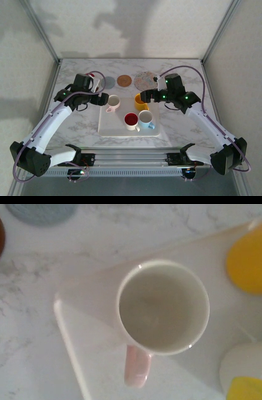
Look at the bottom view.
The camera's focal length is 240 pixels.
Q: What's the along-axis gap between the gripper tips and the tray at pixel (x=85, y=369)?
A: Moving straight along its axis, the tool tip reaches the level of the tray at pixel (x=85, y=369) after 15 centimeters.
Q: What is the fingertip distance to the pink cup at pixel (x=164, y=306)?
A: The gap from the gripper tips to the pink cup at pixel (x=164, y=306) is around 20 centimeters.
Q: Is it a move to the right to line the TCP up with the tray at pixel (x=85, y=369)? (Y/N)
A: N
